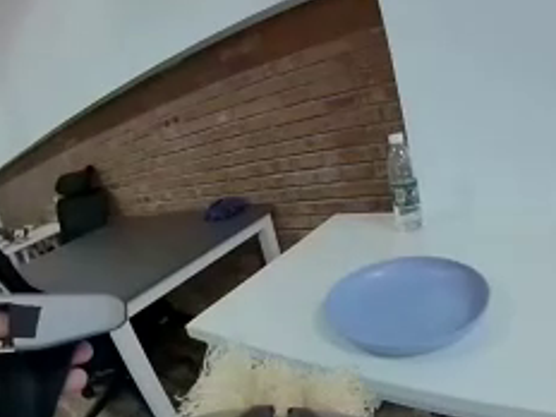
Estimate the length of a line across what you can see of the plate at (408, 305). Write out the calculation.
Real size ~ 23.5 cm
Edges: (324, 307), (485, 307)
Size in pixels = 485 - 324 = 161 px
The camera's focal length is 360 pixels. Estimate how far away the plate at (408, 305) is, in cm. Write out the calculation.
Distance = focal length * real size / size in pixels = 360 * 23.5 / 161 = 52.5 cm
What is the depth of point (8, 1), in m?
1.909
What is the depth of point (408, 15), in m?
0.745
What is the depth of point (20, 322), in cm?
17.1
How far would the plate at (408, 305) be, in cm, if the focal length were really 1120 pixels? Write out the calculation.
Distance = focal length * real size / size in pixels = 1120 * 23.5 / 161 = 163.5 cm
